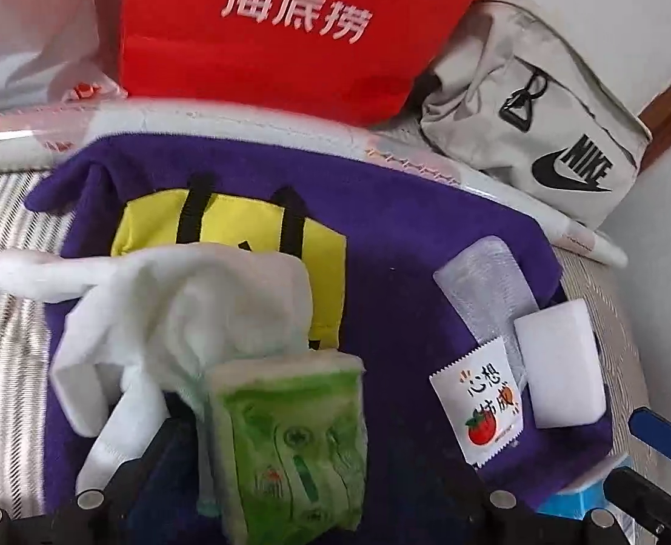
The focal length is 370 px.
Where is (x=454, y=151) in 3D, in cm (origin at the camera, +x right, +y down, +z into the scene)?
(10.9, -11.3, 31.7)

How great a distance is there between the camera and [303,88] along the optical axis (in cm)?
25.7

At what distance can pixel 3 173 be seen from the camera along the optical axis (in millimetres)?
157

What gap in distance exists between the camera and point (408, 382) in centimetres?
19.3

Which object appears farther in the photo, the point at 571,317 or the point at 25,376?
the point at 571,317

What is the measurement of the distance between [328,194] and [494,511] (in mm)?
185

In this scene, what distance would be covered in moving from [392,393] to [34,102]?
274 millimetres

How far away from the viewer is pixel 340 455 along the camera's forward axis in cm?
11.7

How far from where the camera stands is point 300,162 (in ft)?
0.67

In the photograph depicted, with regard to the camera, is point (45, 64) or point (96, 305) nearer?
point (96, 305)

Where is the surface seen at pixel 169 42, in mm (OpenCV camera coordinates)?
(-105, -162, 200)

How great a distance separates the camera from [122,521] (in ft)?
0.18

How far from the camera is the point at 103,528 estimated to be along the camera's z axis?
52mm

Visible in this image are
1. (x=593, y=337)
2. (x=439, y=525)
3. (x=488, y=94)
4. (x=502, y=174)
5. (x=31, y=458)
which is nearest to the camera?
(x=439, y=525)

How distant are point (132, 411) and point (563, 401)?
0.799 feet

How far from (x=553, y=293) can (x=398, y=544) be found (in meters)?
0.23

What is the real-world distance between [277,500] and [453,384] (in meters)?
0.13

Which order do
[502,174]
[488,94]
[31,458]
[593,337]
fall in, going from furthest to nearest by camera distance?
[502,174] → [488,94] → [593,337] → [31,458]

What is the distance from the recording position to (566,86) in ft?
0.88

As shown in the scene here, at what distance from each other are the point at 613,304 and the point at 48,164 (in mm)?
604

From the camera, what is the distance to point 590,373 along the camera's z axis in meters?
0.19

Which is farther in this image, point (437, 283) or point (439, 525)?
point (437, 283)

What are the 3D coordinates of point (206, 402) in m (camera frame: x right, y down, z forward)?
(-0.038, 0.038, 0.102)
